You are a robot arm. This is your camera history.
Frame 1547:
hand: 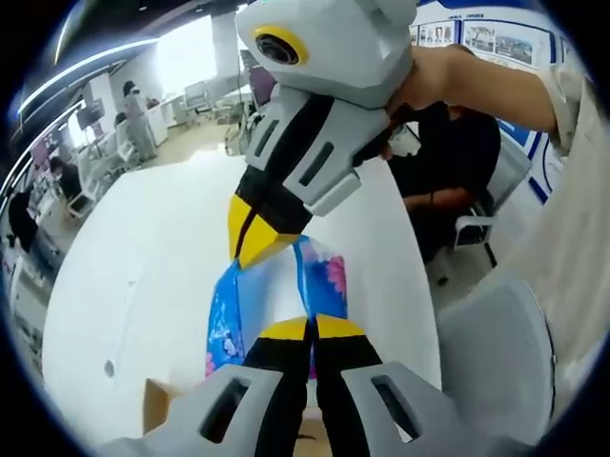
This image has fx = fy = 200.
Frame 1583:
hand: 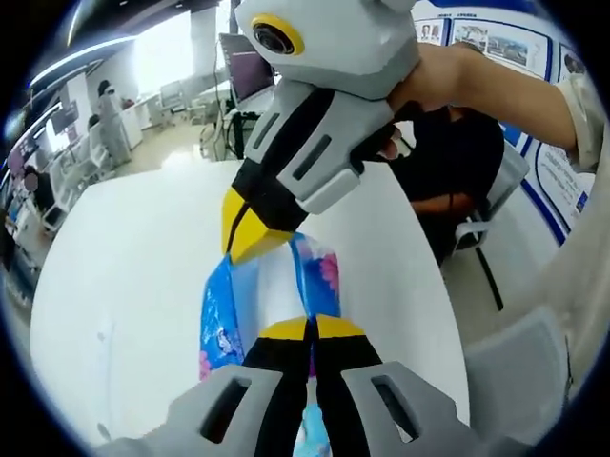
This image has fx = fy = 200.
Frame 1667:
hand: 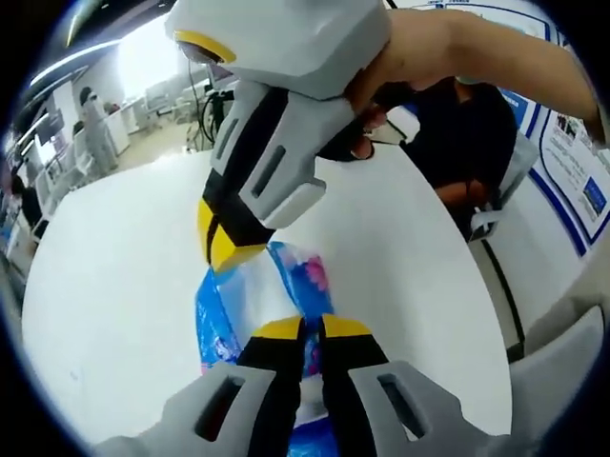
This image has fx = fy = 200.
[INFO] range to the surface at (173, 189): 28.1 cm.
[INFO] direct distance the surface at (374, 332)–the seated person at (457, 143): 65.8 cm.
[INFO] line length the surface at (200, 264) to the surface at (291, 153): 18.3 cm.
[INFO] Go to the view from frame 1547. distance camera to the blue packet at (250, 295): 12.7 cm.
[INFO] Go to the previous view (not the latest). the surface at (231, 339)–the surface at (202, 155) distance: 257.1 cm.
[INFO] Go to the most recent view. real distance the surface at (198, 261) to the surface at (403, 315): 22.7 cm.
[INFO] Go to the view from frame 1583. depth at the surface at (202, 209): 35.8 cm.
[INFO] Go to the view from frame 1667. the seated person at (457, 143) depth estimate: 49.7 cm.
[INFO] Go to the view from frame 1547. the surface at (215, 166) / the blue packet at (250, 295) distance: 57.0 cm.
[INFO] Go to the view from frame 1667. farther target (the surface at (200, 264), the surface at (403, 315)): The surface at (200, 264).
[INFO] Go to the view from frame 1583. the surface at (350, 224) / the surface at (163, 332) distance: 35.6 cm.
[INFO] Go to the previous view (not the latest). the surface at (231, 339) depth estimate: 10.4 cm.
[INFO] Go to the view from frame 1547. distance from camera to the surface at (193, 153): 243.7 cm.
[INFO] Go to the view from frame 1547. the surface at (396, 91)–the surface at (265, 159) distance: 8.7 cm.
